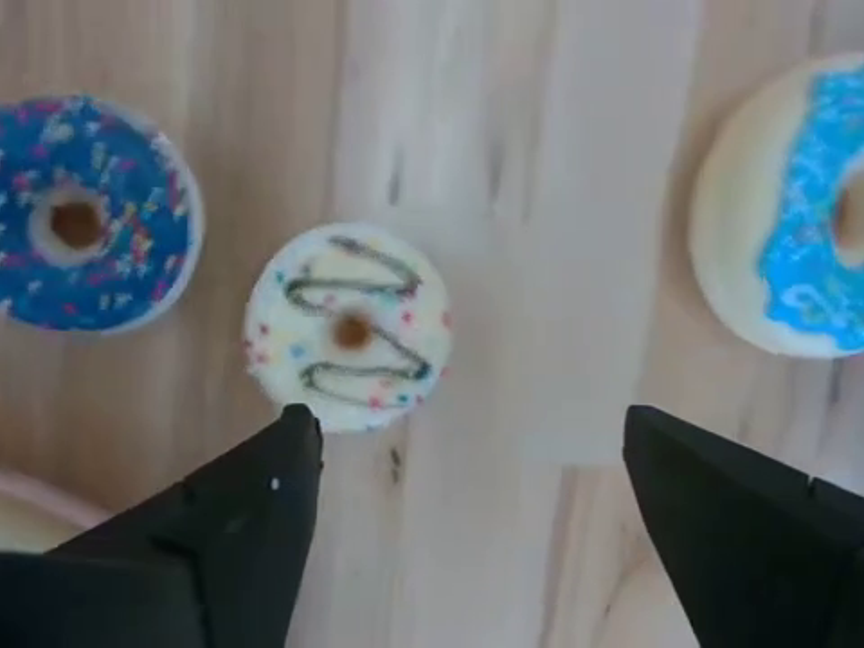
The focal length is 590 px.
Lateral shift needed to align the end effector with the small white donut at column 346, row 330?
27 mm left
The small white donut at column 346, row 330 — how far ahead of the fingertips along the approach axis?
Approx. 30 mm
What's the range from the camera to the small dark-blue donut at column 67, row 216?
Approx. 118 mm
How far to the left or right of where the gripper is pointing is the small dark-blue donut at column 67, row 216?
82 mm left
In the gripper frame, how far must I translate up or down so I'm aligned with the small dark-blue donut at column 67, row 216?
35 mm up
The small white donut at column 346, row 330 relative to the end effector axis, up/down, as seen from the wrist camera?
8 mm up
